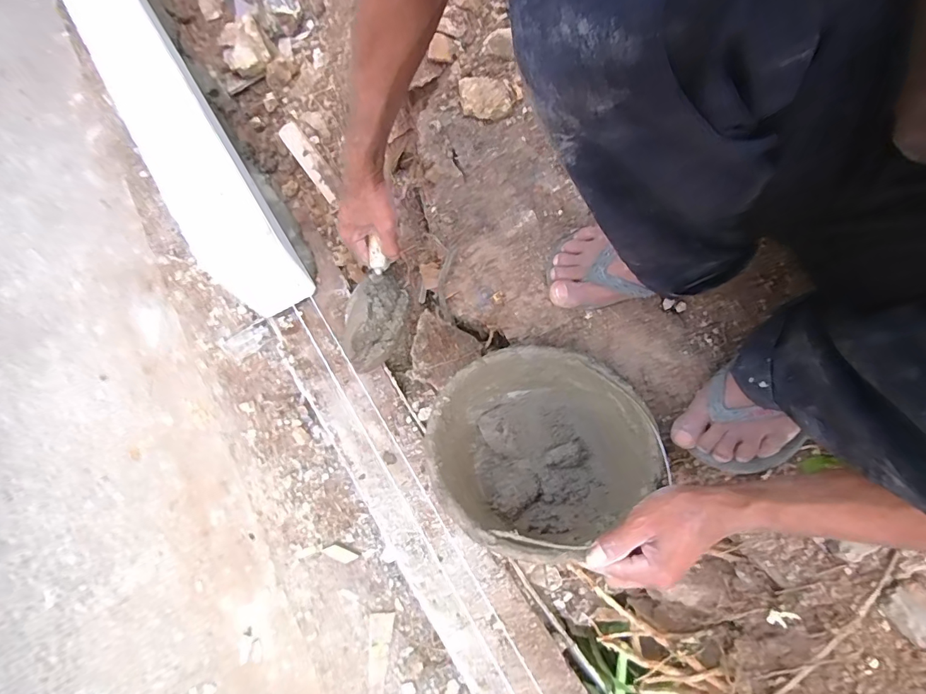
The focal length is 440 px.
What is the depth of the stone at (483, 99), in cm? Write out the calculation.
Opposite edges: (459, 99), (514, 99)
Actual size ≈ 7.6 cm
Size in the image = 514 − 459 = 55 px
Distance from the camera = focal length × actual size / size in the image = 440 × 7.6 / 55 = 60.8 cm
